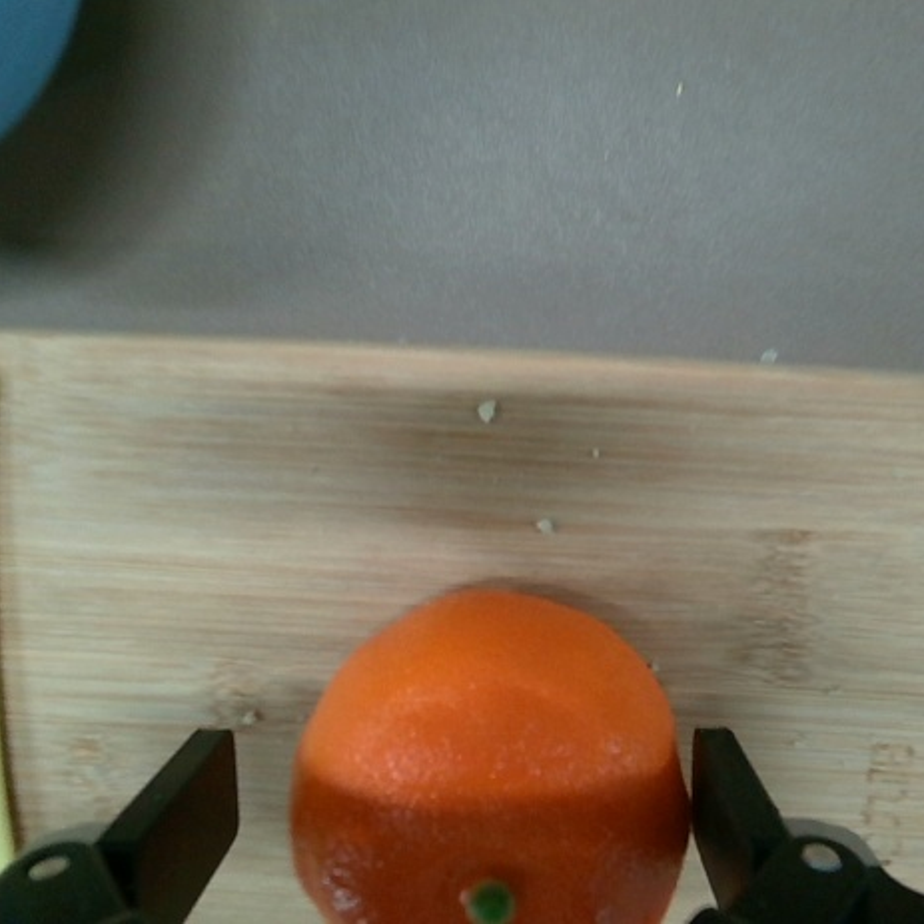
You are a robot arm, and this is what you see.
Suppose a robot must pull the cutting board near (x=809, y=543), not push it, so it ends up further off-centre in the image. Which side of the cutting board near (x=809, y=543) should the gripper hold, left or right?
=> Right.
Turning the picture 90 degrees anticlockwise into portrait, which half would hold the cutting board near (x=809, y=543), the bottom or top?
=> Top.
